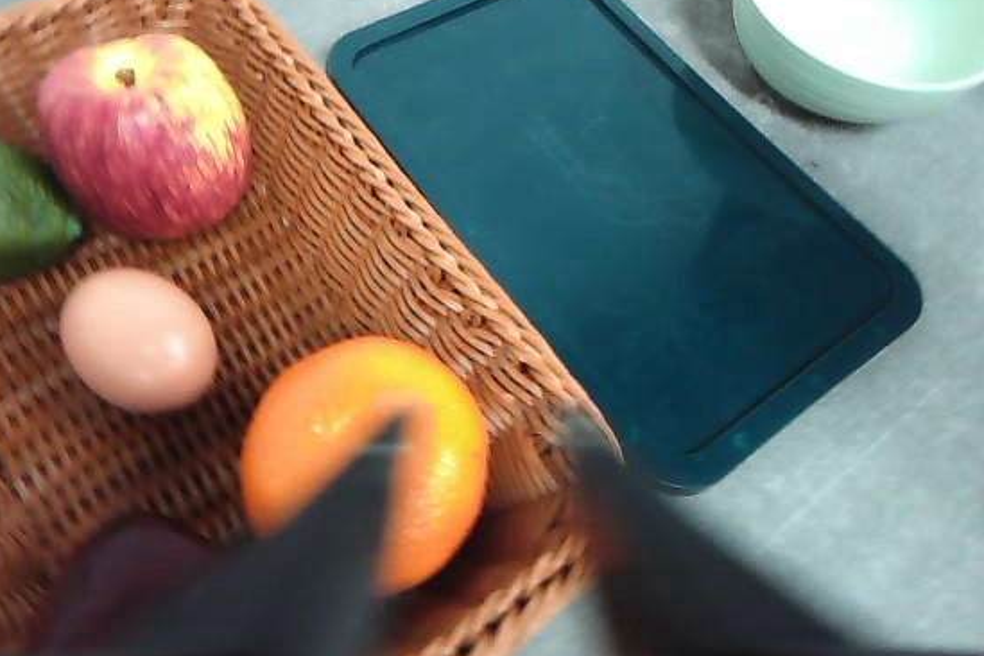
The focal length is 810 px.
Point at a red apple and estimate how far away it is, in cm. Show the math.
Pixel: (144, 131)
Edges: (125, 40), (168, 236)
Apparent span = √((168 − 125)² + (236 − 40)²) = 201 px
Real span ≈ 7.4 cm
Distance from the camera = focal length × real span ÷ apparent span = 810 × 7.4 ÷ 201 = 29.8 cm
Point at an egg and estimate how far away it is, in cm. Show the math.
Pixel: (137, 337)
Edges: (81, 283), (196, 398)
Apparent span = √((196 − 81)² + (398 − 283)²) = 163 px
Real span ≈ 5.6 cm
Distance from the camera = focal length × real span ÷ apparent span = 810 × 5.6 ÷ 163 = 27.8 cm
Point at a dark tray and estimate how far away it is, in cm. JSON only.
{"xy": [707, 289], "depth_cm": 35.9}
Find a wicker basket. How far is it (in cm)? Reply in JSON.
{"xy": [17, 463], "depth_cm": 28.0}
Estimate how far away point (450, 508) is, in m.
0.238
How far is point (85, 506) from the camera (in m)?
0.278
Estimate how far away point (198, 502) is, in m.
0.283
